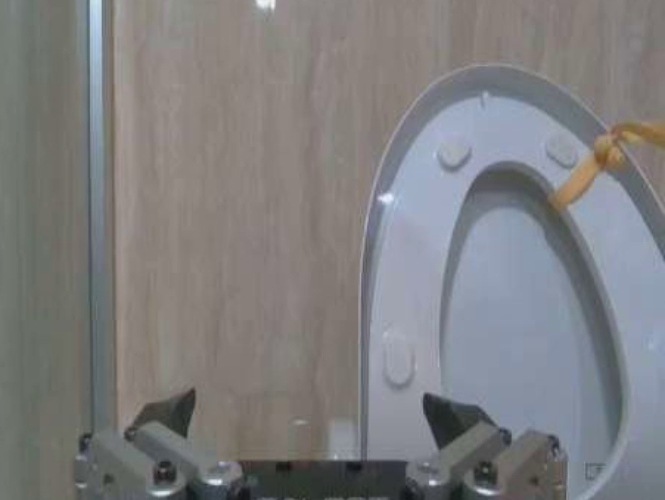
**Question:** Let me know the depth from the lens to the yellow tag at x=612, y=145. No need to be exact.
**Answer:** 61cm

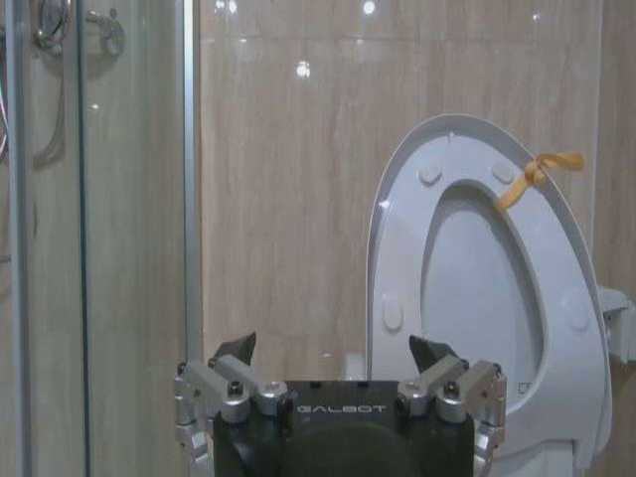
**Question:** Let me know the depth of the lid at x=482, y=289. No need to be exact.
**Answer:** 59cm

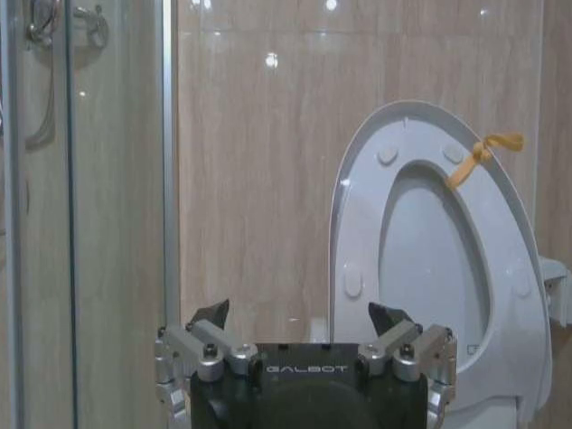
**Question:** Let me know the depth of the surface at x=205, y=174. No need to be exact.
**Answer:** 87cm

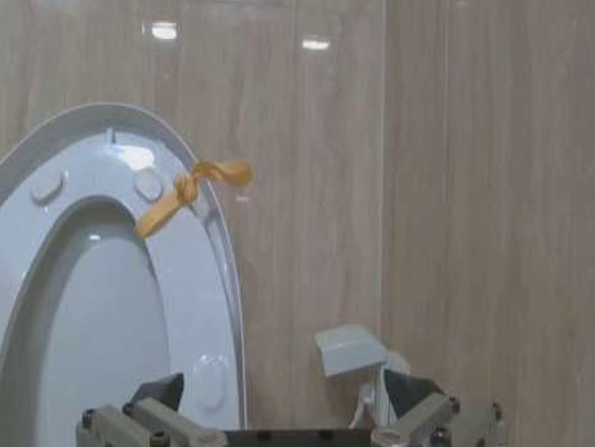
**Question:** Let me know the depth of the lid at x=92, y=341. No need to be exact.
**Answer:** 52cm

